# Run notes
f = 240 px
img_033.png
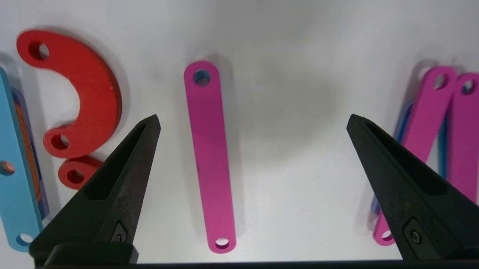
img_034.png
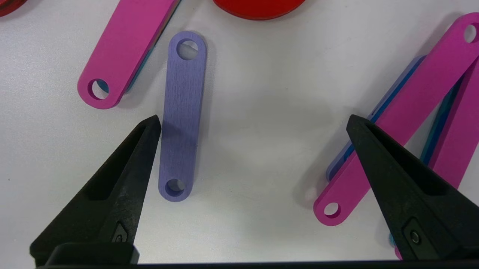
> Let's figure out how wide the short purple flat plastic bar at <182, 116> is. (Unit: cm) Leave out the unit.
1.9
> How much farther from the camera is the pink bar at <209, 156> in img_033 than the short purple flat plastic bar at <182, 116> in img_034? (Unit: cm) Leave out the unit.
2.5
